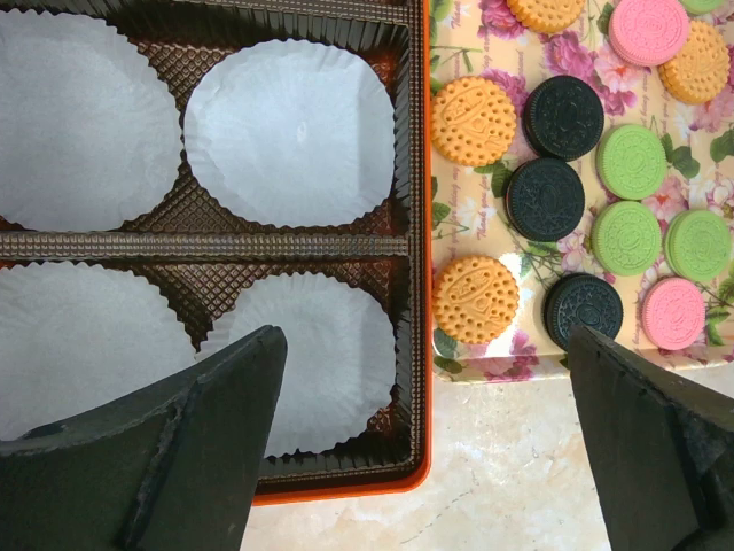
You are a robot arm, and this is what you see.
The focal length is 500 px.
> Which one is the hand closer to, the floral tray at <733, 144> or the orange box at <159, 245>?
orange box
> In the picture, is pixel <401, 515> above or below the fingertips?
below
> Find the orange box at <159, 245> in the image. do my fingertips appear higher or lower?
lower
